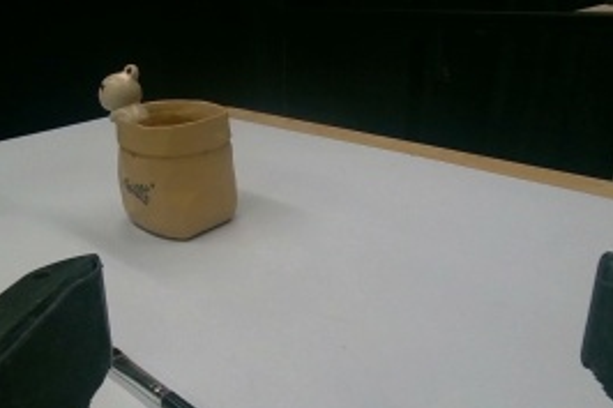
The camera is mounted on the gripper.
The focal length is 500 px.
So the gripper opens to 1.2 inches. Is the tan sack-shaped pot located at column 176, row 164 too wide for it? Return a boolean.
True
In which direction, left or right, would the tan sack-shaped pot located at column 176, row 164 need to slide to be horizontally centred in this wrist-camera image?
Right.
